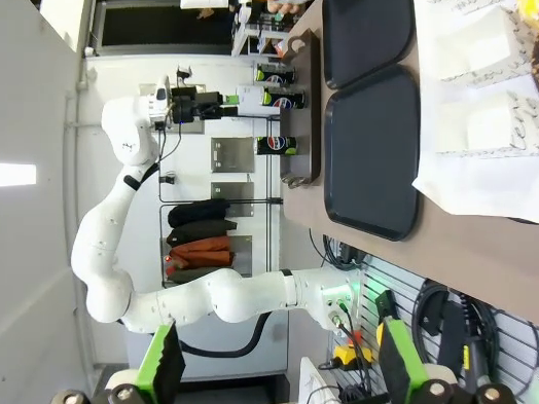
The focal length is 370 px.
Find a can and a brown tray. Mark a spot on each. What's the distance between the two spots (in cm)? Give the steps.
Can: at (274, 145), depth ≈ 98.2 cm
Brown tray: at (298, 123), depth ≈ 99.0 cm
Gap across the image ≈ 9.2 cm
Depth gap = 99.0 - 98.2 = 0.8 cm
Distance = √(gap across the image² + depth gap²) = √(9.2² + 0.8²) = 9.2 cm
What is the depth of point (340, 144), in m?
0.73
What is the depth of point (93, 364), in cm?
387.3
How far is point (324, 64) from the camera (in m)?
0.77
